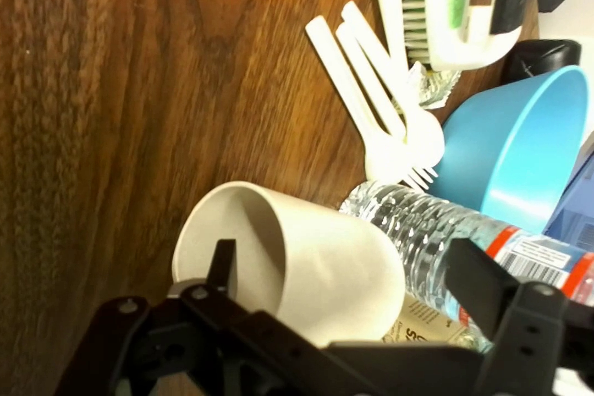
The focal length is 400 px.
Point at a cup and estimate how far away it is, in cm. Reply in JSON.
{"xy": [318, 260], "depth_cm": 16.6}
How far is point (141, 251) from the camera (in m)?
0.20
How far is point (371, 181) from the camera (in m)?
0.29
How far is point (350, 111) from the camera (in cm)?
25.2
